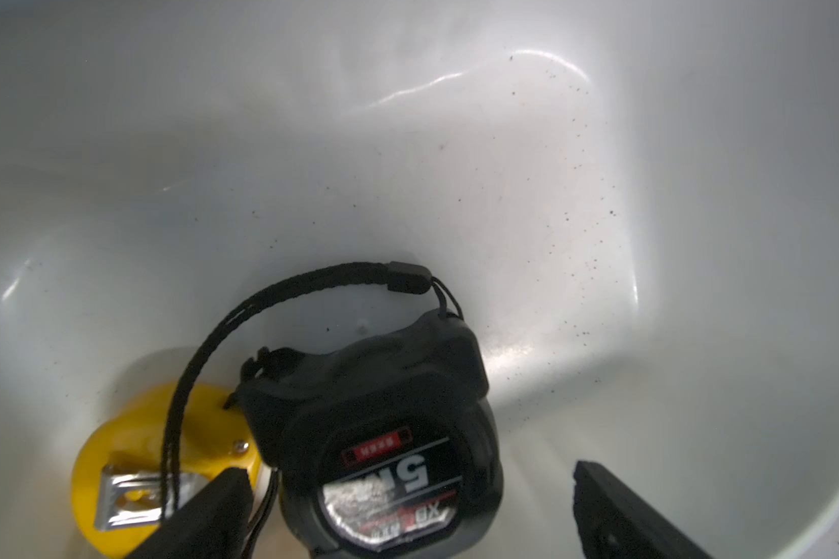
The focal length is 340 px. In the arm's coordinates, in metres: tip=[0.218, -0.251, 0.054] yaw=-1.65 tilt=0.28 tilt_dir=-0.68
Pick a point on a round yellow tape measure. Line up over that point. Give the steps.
Round yellow tape measure: pixel (147, 441)
Spot straight below the gripper: (410, 470)
Gap right in the picture ≈ -0.078 m
Gap up in the picture ≈ 0.003 m
Picture right, in the arm's axes = (cos(yaw), sin(yaw)) = (cos(-1.65), sin(-1.65)) = (-0.079, -0.997)
Picture up, in the arm's axes = (-sin(yaw), cos(yaw)) = (0.997, -0.079)
Move = gap right × picture right + gap up × picture up = -0.078 × (-0.079, -0.997) + 0.003 × (0.997, -0.079) = (0.009, 0.078) m
New position = tip + move = (0.218, -0.251) + (0.009, 0.078) = (0.227, -0.173) m
Distance to move = √(0.009² + 0.078²) = 0.079 m
Lined up before moving (within 0.02 m)? 0.079 ≥ 0.02, so no
